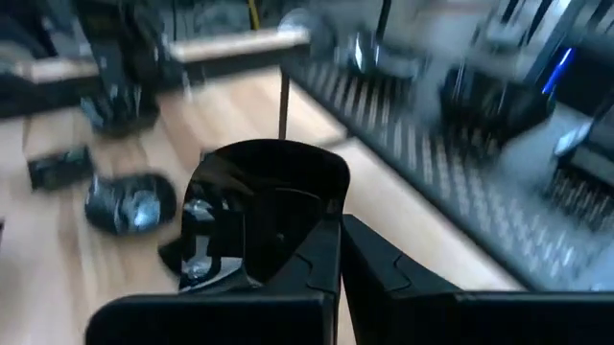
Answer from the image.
1. At what distance from the camera does point (x=218, y=62) appear, in centimetres? Roughly is fine.
Its depth is about 60cm.
2. Give me the depth of point (x=455, y=81). Measure in centimetres. Roughly is fine.
29cm from the camera.
3. Need the farther of the plate at pixel (x=264, y=207) and point (x=366, y=20) from the camera.
point (x=366, y=20)
